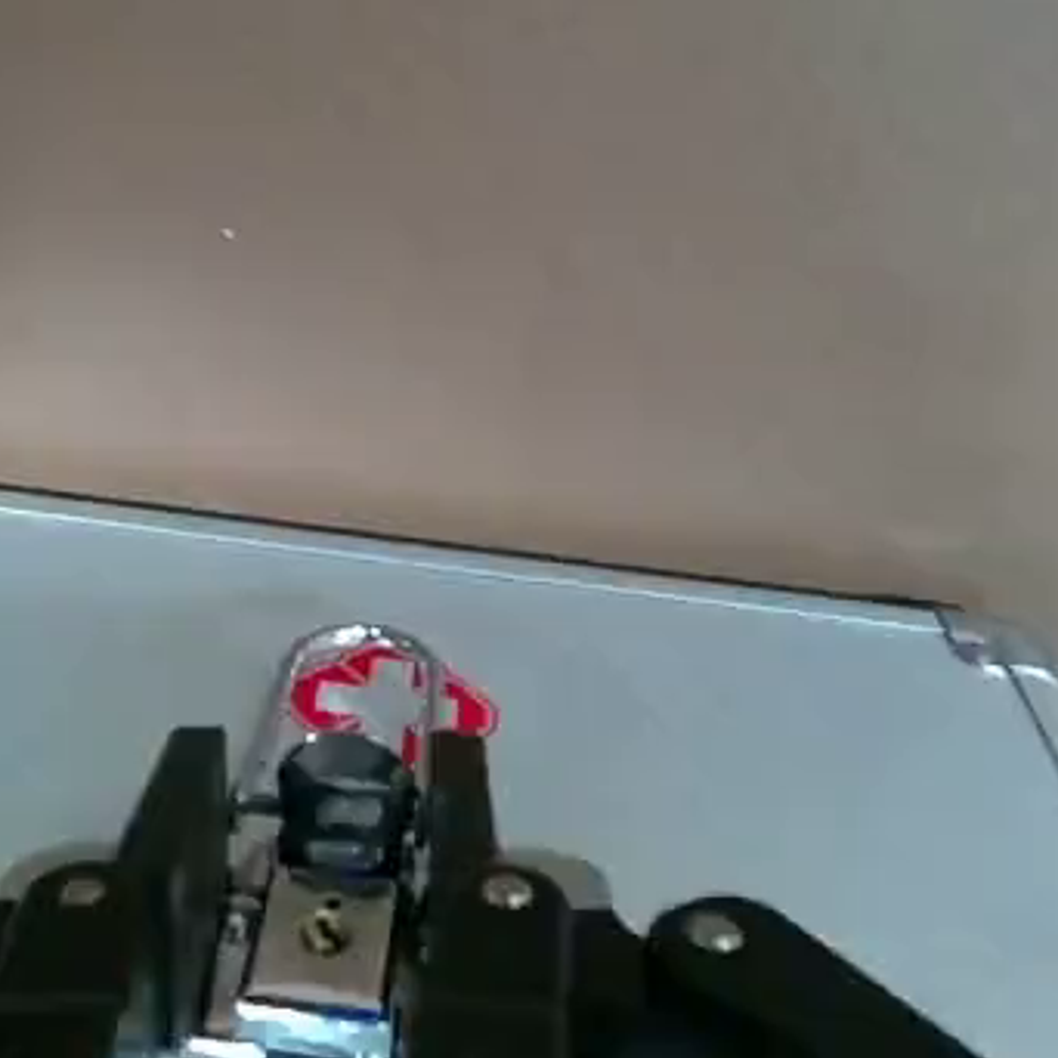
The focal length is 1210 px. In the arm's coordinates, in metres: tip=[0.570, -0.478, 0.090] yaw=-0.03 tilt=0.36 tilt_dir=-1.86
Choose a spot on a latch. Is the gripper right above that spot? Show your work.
Latch: at (332, 799)
Going straight down, the gripper lands at: (331, 796)
Offset right in the picture ≈ 0.002 m
Offset up in the picture ≈ 0.009 m
Picture right, in the arm's axes = (cos(yaw), sin(yaw)) = (cos(-0.03), sin(-0.03)) = (1.000, -0.030)
Picture up, in the arm's axes = (-sin(yaw), cos(yaw)) = (0.030, 1.000)
Move = offset right × picture right + offset up × picture up = 0.002 × (1.000, -0.030) + 0.009 × (0.030, 1.000) = (0.002, 0.009) m
Goal = tip + move = (0.570, -0.478) + (0.002, 0.009) = (0.572, -0.469) m
Distance to move = √(0.002² + 0.009²) = 0.009 m
Lined up (within 0.02 m)? 0.009 < 0.02, so yes
